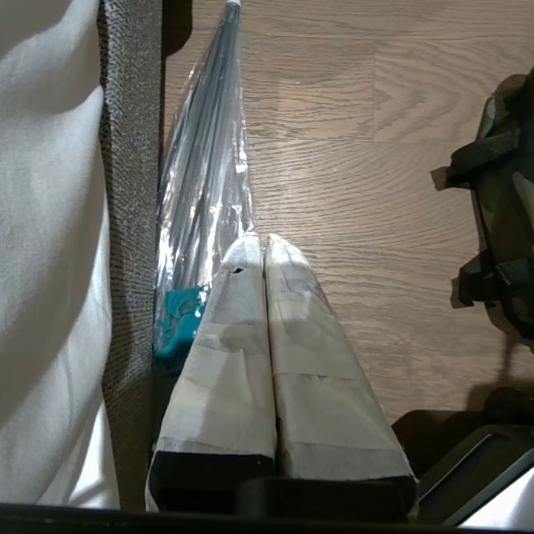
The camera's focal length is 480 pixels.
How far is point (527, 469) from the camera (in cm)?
33.5
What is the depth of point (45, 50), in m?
0.190
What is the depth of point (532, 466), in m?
0.334
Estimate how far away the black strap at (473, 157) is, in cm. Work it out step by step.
True size ≈ 9.4 cm
Edges: (446, 177), (513, 130)
Size in pixels = √((513 - 446)² + (177 - 130)²) = 82 px
Distance = focal length × true size / size in pixels = 480 × 9.4 / 82 = 55.0 cm
